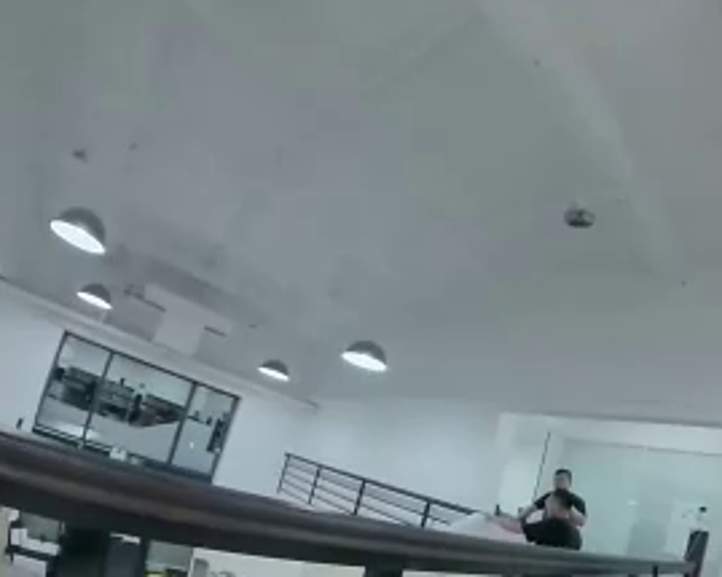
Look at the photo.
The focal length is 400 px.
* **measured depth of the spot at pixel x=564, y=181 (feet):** 9.8
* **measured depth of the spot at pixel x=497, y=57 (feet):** 8.0
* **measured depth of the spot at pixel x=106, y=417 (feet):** 18.9
